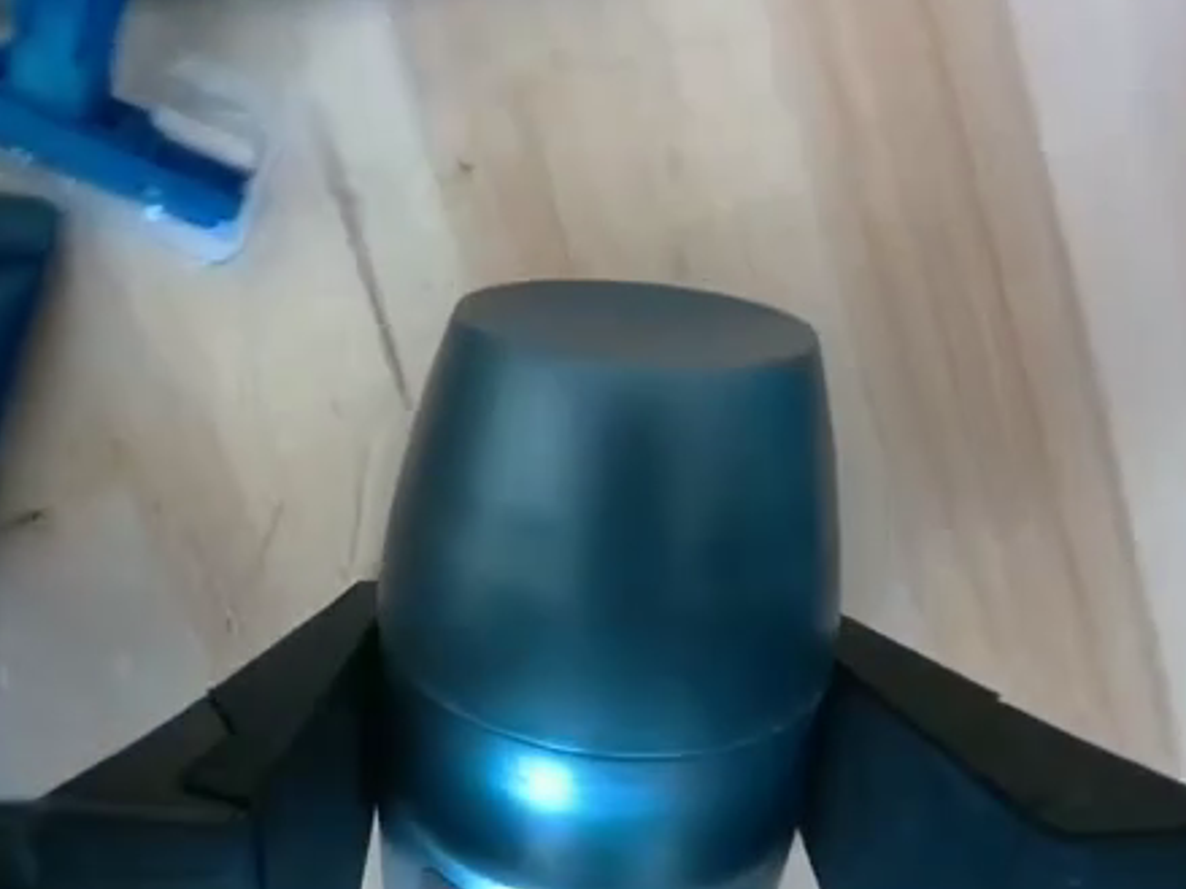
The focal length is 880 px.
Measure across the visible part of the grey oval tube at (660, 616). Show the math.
Actual span ≈ 4.3 cm
Edges: (382, 616), (836, 616)
Apparent span = 836 - 382 = 454 px
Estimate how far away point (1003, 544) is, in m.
0.151
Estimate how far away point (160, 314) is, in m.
0.126
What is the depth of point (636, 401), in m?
0.072
